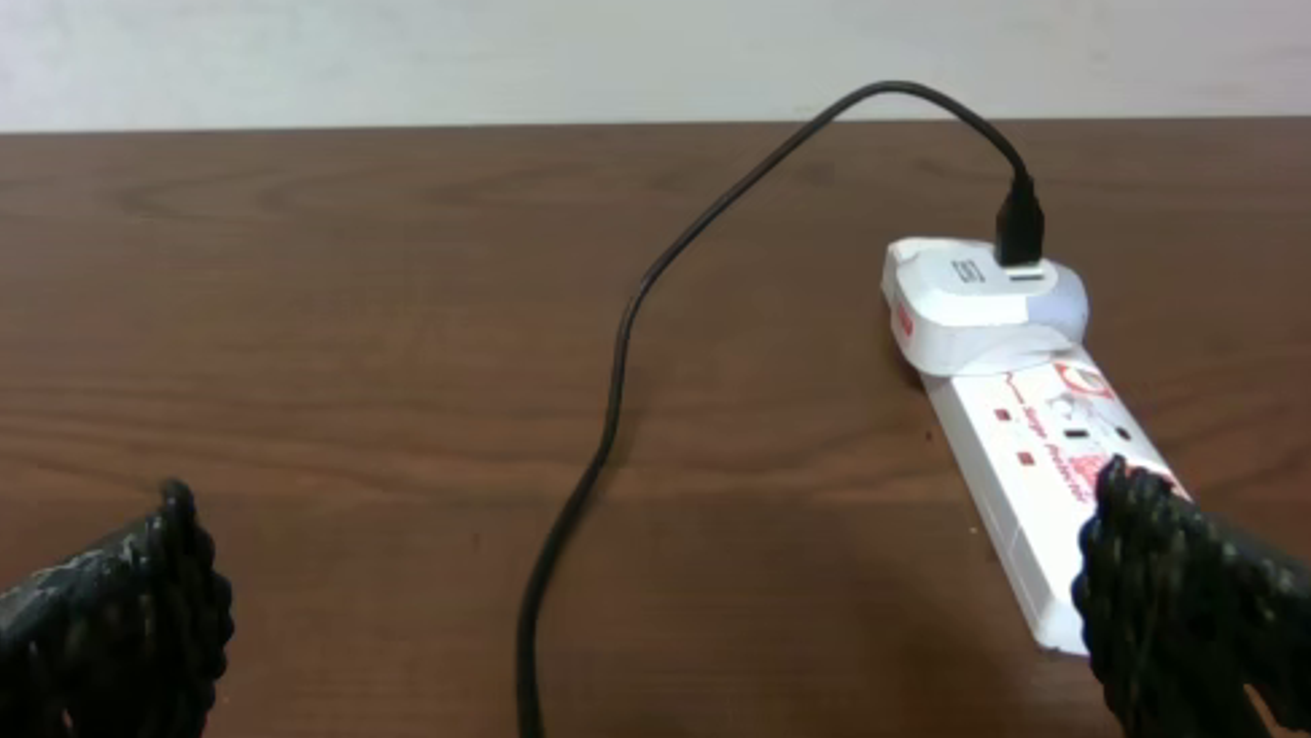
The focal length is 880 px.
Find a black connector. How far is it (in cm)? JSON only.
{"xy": [1021, 224], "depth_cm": 33.3}
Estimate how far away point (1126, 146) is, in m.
0.566
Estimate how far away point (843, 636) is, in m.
0.268
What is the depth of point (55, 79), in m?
0.605
